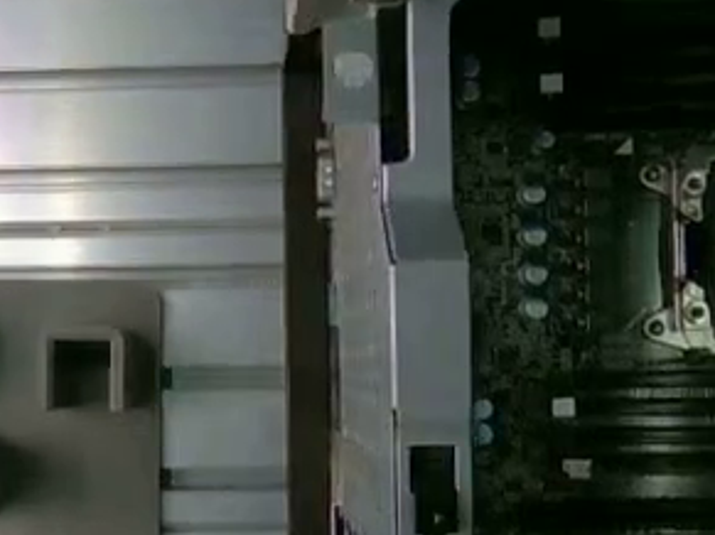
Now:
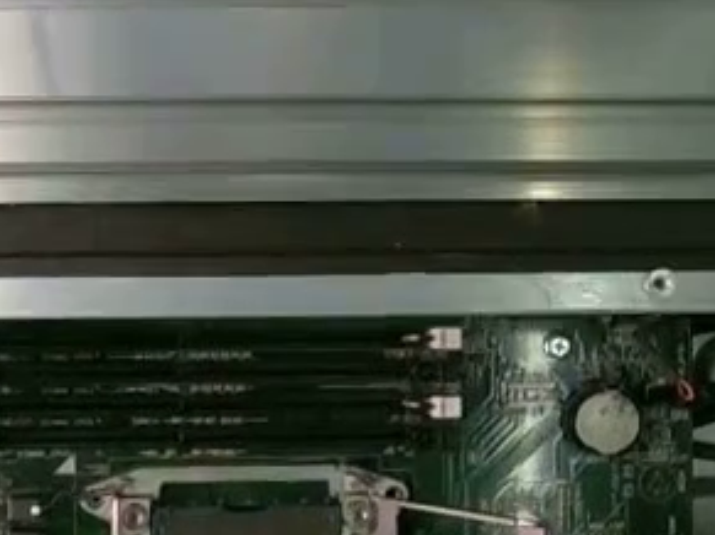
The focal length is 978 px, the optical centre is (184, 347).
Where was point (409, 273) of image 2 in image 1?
out of view
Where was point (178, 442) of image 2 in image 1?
out of view
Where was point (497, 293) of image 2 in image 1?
out of view
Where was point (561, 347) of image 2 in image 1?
out of view
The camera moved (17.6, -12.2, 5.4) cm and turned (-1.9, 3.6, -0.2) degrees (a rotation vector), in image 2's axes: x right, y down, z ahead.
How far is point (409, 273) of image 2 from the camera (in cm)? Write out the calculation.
Same point in image 1: out of view, so can't triangulate
Estimated depth ≈ 15.9 cm
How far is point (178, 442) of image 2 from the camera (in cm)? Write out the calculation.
Same point in image 1: out of view, so can't triangulate
Estimated depth ≈ 30.6 cm
